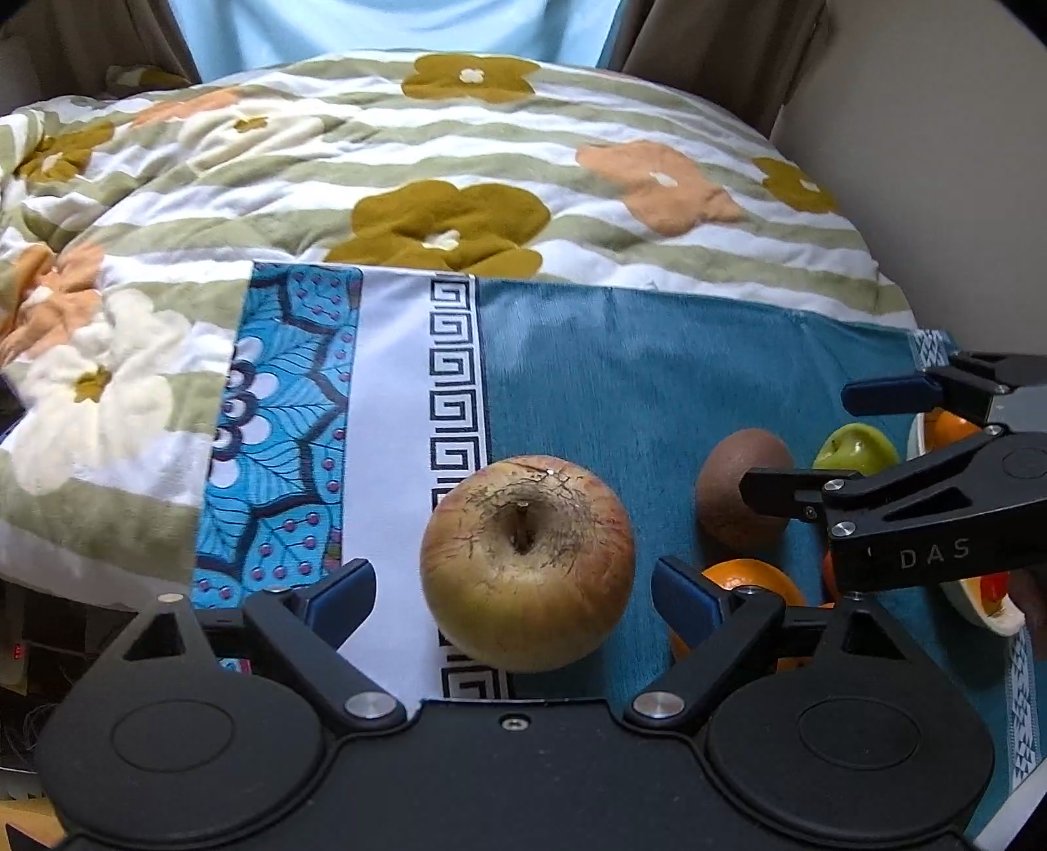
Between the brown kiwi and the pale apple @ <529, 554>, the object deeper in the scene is the brown kiwi.
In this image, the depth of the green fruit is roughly 20.9 cm.
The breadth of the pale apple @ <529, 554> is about 6.3 cm.
